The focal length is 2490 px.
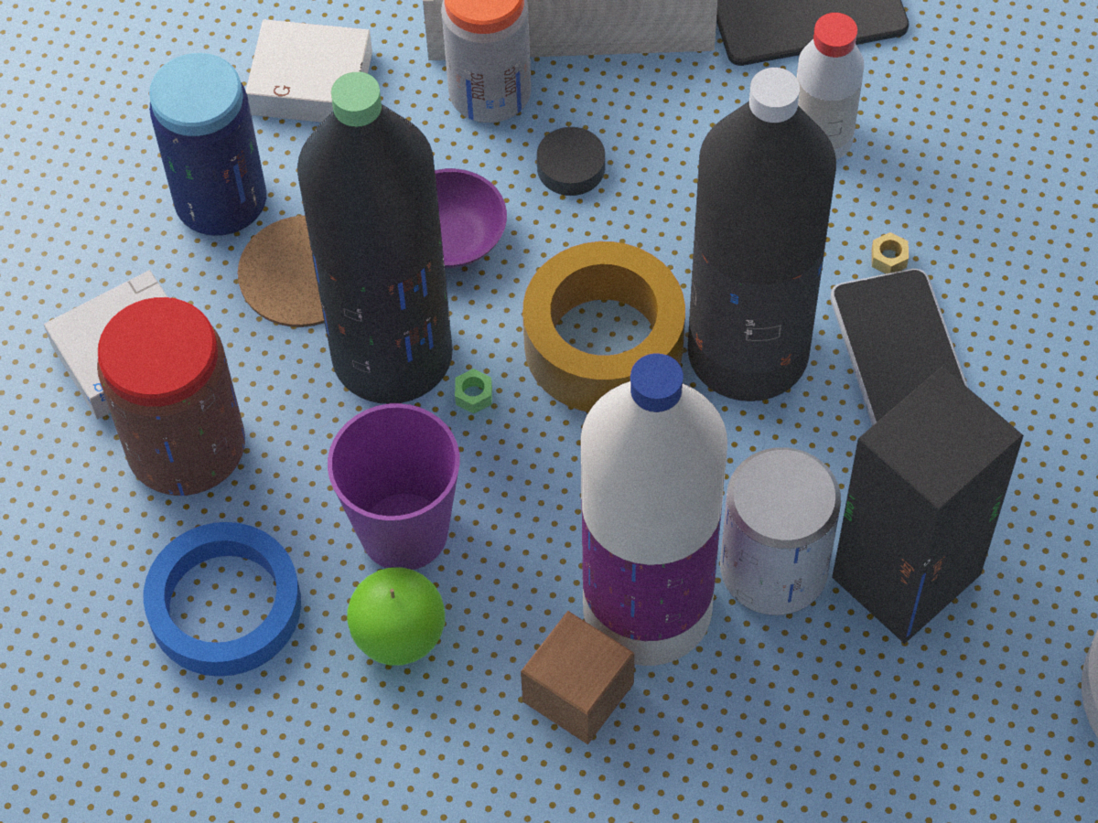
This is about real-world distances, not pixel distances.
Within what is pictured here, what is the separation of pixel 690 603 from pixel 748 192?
26.8 cm

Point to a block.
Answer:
(577,677)

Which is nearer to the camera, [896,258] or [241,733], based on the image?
[241,733]

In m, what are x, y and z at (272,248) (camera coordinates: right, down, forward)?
(-0.204, -0.121, 1.841)

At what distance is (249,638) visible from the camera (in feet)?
5.460

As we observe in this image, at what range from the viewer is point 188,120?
5.680ft

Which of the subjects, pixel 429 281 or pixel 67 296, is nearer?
pixel 429 281

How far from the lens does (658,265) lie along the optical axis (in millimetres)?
1776

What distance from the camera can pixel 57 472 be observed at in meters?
1.756

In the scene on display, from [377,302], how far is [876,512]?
0.358m

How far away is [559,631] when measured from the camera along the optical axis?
1.631m

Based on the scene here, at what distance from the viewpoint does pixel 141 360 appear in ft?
5.375

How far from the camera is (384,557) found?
1692 millimetres

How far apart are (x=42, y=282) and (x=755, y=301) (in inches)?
21.26

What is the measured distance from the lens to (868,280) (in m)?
1.813

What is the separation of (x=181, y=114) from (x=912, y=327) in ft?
1.773

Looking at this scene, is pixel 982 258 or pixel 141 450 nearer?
pixel 141 450

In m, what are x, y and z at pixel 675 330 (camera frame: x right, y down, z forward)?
(0.089, -0.057, 1.749)
